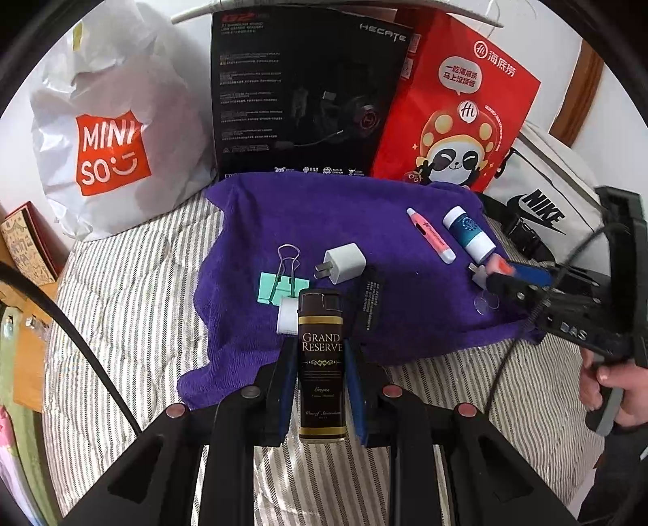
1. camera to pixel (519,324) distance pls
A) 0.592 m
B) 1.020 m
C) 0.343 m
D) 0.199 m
D) 0.199 m
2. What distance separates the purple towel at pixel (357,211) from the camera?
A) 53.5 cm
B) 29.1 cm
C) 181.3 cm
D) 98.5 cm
B) 29.1 cm
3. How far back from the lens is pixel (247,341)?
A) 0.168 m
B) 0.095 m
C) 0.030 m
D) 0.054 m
A) 0.168 m
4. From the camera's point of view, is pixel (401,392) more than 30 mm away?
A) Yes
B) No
A) Yes
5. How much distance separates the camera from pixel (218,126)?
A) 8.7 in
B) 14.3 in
A) 8.7 in
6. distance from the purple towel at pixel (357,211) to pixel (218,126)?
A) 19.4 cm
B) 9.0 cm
A) 19.4 cm
